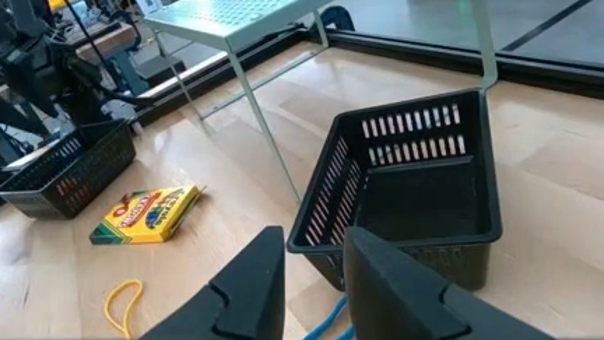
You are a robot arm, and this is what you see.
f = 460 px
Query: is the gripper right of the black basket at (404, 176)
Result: no
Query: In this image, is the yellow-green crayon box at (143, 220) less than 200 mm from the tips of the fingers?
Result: no
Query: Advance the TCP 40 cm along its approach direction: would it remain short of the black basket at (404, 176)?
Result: no
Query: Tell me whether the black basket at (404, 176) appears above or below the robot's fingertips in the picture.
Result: above
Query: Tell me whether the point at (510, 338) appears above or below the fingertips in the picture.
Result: below
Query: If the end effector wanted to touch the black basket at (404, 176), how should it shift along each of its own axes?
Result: right by 90 mm / down by 74 mm / forward by 236 mm
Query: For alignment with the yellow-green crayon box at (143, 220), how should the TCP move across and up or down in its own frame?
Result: left by 141 mm / down by 145 mm
